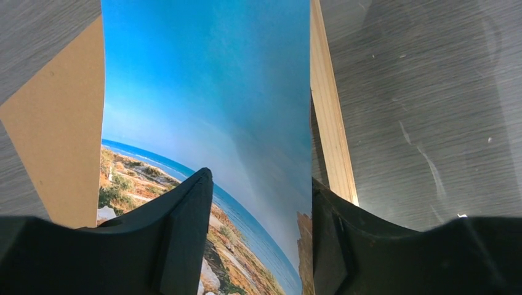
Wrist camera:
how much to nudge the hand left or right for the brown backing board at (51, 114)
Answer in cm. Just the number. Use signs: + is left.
25
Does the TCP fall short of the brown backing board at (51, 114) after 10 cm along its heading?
yes
